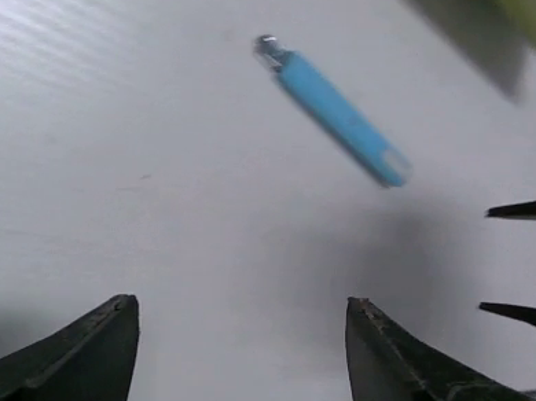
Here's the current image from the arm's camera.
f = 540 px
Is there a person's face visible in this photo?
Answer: No, there is no face visible in this photo.
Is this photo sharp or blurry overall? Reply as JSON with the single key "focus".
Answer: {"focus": "blurry"}
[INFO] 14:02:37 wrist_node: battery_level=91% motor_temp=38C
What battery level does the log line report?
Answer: The log line reports a battery level of 91%.
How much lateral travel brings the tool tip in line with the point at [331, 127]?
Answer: Maybe 4.6 centimetres right.
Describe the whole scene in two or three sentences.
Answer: A slim blue object with a shiny metallic end lies on a plain pale grey surface. Dark gripper fingers reach in from the lower corners, and two thin dark points poke in from the right edge. Part of something green shows in the top right corner, casting a shadow.
